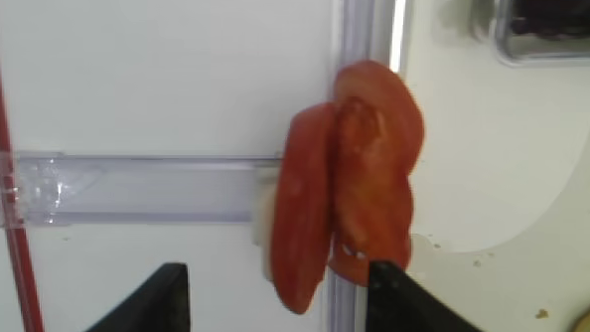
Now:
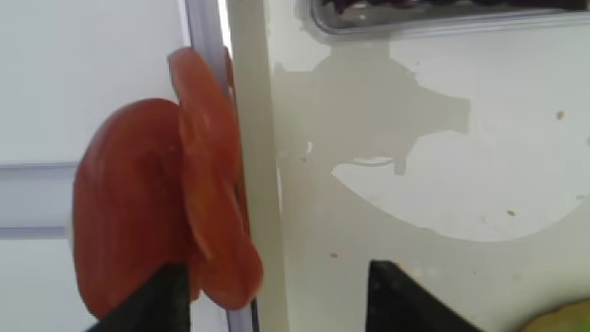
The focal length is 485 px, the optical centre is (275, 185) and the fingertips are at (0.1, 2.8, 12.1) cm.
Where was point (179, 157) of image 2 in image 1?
[334, 155]
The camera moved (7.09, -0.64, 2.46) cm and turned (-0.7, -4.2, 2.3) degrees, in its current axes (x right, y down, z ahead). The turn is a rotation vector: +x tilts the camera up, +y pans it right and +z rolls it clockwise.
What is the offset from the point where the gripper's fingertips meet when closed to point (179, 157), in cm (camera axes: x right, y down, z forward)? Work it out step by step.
Same point in image 1: (334, 155)
Lens distortion: small
With the camera's turn undone = (334, 155) rotated by (0.7, 4.2, -2.3) degrees = (369, 146)
Parallax in x = 369 - 179 = 190 px
Pixels from centre = 369 - 275 = 94 px
Depth = (focal length × move right - pixels from centre × move ahead) / parallax = (485 × 7.09 - 94 × 2.46) / 190 = (3438.65 - 231.24) / 190 = 3207.41 / 190 = 16.9 cm
Right of the camera = (x - centre x) × depth / focal length = (179 - 275) × 16.9 / 485 = -3.3 cm
Down from the camera = (y - centre y) × depth / focal length = (157 - 185) × 16.9 / 485 = -1.0 cm
Offset = (right, down, depth) - fingertips = (-3.3, -1.0, 16.9) - (0.1, 2.8, 12.1) = (-3.4, -3.8, 4.8) cm
Between the fingers? no
